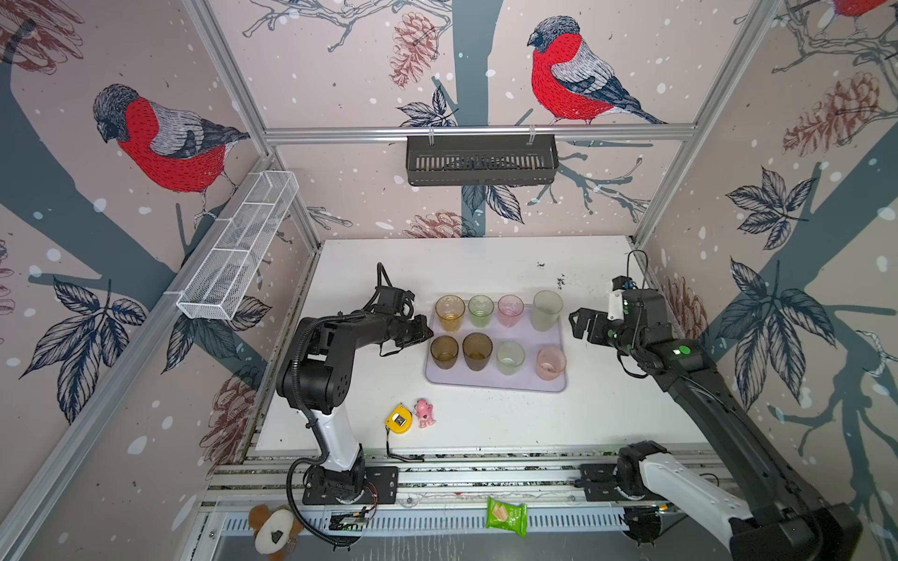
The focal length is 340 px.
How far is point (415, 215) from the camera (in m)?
1.190
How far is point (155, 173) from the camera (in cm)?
64.1
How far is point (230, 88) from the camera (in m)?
0.828
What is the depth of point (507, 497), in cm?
73.5
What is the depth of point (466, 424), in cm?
82.8
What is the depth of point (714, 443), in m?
0.467
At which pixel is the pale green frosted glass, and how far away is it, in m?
(545, 305), 0.931 m
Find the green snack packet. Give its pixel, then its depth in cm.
(497, 513), 69.6 cm
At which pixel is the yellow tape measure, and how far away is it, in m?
(401, 419), 0.812 m
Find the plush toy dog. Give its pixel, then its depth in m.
(276, 533), 0.666 m
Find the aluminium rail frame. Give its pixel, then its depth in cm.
(497, 495), 73.5 cm
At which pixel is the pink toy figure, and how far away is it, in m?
(425, 412), 0.830 m
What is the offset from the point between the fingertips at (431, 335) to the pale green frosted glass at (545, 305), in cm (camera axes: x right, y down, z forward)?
31.5, -9.3, -5.2
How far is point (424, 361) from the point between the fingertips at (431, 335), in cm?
8.5
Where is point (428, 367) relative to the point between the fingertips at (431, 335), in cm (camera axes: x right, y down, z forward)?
-0.3, 7.4, -6.8
